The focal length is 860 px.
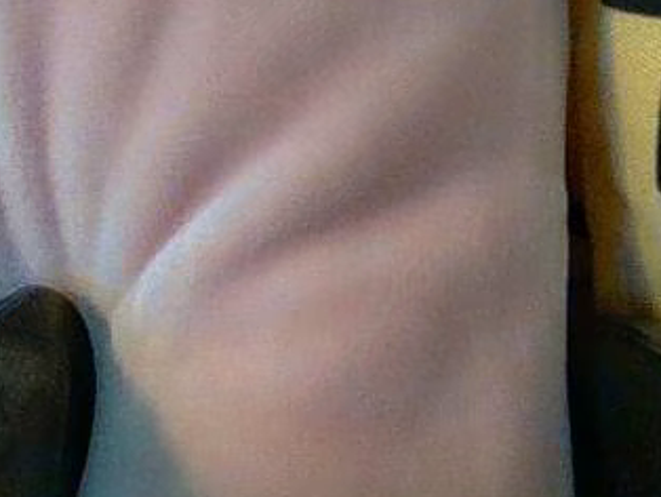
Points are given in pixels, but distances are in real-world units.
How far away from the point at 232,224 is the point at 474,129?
26mm

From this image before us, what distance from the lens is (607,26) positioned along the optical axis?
94 mm

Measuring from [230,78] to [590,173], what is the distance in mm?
42

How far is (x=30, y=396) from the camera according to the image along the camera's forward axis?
7.8cm

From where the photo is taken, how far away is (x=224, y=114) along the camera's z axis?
0.083 meters

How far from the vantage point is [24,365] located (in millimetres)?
81

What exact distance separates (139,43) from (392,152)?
0.027 metres

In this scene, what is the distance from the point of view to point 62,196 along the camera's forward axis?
3.47 inches

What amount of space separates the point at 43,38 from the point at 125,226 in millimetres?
20

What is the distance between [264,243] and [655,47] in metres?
0.046

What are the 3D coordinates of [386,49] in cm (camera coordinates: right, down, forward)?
(0.5, -1.9, 8.4)

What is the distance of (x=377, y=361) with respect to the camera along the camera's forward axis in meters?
0.084

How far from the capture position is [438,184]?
0.087m

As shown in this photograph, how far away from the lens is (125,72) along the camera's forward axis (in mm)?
83

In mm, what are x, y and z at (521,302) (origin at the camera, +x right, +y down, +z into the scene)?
(19, 6, 90)

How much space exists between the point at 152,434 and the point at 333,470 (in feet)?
0.062

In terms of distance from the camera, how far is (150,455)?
0.086m

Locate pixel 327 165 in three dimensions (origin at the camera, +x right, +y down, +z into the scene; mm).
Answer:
(0, -8, 84)
